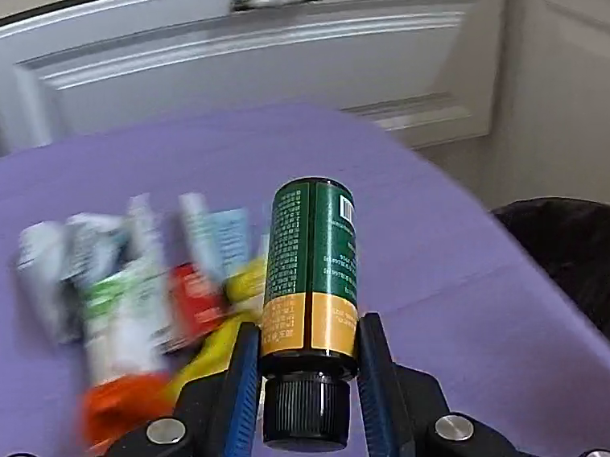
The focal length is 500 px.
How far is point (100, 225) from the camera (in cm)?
28.7
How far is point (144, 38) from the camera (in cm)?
57.2
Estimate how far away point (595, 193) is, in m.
0.669
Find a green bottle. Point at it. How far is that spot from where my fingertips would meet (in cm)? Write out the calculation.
Where the fingertips would meet: pixel (307, 343), depth ≈ 13.1 cm
Green bottle: pixel (311, 273), depth ≈ 11.5 cm
Ahead = object depth - fingertip depth = 11.5 - 13.1 = -1.6 cm
Right of the fingertips ≈ 0.1 cm
Down from the fingertips ≈ -2.1 cm
Total distance = √(ahead² + right² + down²) = √((-1.6)² + 0.1² + (-2.1)²) = 2.6 cm
